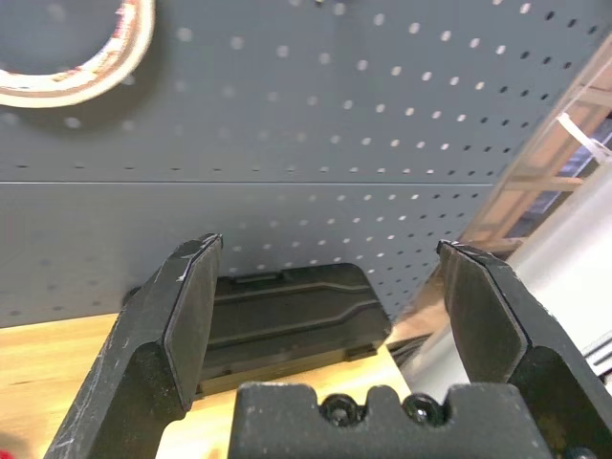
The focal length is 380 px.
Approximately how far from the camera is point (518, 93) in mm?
295

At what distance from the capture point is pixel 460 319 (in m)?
0.11

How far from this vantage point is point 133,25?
161mm

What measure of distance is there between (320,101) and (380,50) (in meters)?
0.05

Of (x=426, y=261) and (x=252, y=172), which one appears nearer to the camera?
(x=252, y=172)

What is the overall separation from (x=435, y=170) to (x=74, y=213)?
26.6cm

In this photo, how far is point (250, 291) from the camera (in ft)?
0.97

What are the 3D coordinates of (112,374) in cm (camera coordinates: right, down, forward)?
(-3.5, 2.7, 7.0)

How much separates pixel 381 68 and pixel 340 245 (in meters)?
0.15

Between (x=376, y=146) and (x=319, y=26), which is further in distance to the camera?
(x=376, y=146)

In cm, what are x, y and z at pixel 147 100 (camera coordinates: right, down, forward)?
(-7.9, -6.6, 19.4)

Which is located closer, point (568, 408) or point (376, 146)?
point (568, 408)

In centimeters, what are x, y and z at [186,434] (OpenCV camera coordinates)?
(-7.3, 13.2, 24.2)

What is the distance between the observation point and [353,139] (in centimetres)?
26.2

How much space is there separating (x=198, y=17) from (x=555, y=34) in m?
0.25

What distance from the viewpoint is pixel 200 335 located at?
0.331ft

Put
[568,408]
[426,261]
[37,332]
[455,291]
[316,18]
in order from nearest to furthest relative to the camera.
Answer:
[568,408] < [455,291] < [316,18] < [37,332] < [426,261]

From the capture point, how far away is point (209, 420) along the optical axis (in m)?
0.25

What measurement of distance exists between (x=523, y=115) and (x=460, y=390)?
1.054 feet

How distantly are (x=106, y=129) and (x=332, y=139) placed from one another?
136 millimetres

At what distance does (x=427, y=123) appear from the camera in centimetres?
27.9

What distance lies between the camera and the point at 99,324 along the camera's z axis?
0.28 metres

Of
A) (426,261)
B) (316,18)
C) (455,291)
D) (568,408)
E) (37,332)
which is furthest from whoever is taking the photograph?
(426,261)
